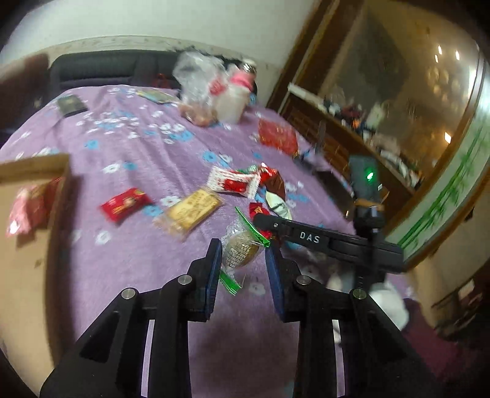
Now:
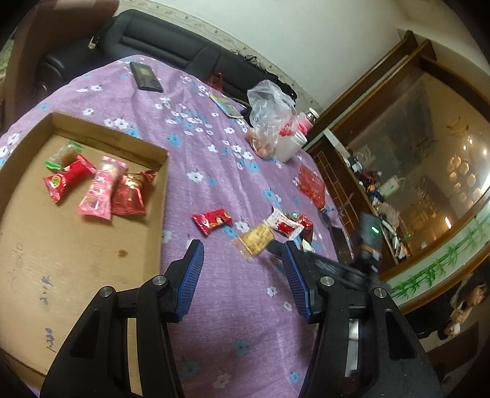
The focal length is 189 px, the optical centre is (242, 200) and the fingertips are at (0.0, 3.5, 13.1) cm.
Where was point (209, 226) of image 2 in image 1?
[115, 212]
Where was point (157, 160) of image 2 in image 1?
[62, 167]
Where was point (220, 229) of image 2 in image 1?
[138, 211]
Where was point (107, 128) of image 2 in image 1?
[21, 160]
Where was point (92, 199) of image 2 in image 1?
[14, 221]
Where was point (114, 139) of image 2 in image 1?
[29, 166]
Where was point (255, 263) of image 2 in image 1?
[192, 240]
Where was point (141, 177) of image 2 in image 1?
[43, 187]
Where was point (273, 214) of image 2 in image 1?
[212, 174]
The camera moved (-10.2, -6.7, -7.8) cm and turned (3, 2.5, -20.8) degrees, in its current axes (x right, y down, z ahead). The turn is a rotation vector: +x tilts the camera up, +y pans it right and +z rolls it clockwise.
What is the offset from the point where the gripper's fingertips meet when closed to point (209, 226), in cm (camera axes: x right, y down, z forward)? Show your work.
In image 1: (115, 212)
Lens distortion: too large to triangulate
Depth by eye ≈ 25.2 cm
Right of the camera ≈ -4.6 cm
Down from the camera ≈ 3.6 cm
Offset = (right, down, depth) - fingertips = (-4.6, 3.6, 25.2) - (0.0, 3.5, 13.1) = (-4.6, 0.1, 12.1) cm
Would the fingertips close on that exact spot? no
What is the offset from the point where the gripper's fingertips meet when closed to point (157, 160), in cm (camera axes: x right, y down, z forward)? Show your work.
In image 1: (62, 167)
Lens distortion: too large to triangulate
Depth by eye ≈ 24.5 cm
Right of the camera ≈ -12.1 cm
Down from the camera ≈ -5.6 cm
Offset = (right, down, depth) - fingertips = (-12.1, -5.6, 24.5) - (0.0, 3.5, 13.1) = (-12.1, -9.1, 11.4) cm
Would the fingertips close on that exact spot? no
